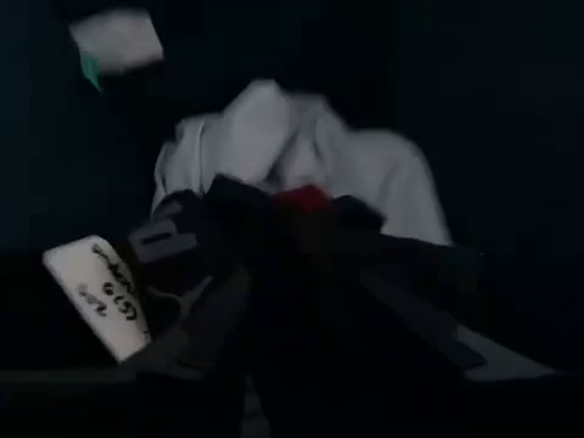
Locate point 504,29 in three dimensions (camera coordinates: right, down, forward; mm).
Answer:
(120, -107, 231)

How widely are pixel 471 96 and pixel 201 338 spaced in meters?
0.26

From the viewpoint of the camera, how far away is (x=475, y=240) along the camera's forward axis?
29.7cm

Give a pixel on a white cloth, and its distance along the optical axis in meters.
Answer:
(287,146), 0.327 meters

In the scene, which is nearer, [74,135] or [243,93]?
[74,135]

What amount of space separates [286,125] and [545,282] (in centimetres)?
21.0

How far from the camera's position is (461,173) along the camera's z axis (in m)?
0.29

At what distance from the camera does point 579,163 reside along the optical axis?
217 millimetres

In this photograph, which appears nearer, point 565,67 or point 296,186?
point 565,67

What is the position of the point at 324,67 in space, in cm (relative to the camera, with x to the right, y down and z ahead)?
(2.5, -12.2, 32.0)

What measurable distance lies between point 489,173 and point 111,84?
0.873 ft

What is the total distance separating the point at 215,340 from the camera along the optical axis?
66 mm

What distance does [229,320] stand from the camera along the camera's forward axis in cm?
7.4

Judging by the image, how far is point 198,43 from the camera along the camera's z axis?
27.1 centimetres

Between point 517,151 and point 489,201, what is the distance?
4.2 centimetres

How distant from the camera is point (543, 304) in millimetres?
263

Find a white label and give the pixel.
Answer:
[106, 298]

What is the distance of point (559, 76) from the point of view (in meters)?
0.21

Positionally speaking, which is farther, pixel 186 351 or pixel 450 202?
pixel 450 202
